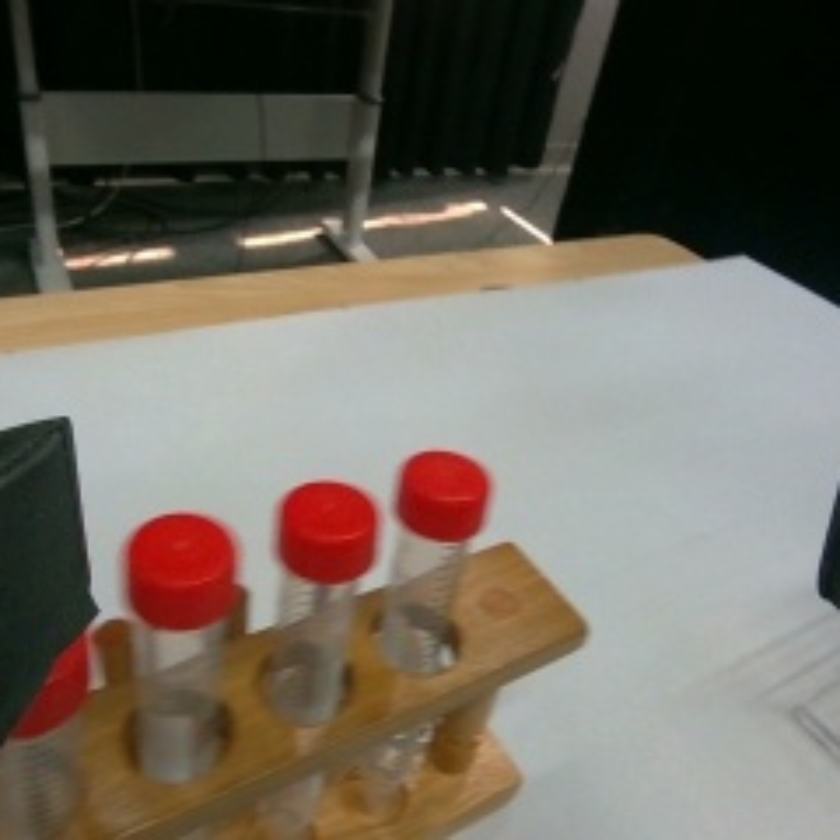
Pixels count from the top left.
The real width of the red cap at (x=327, y=512) is roughly 0.7 inches.
The Euclidean distance from the red cap at (x=327, y=512) to the rack at (x=519, y=624) measures 2.9 inches.
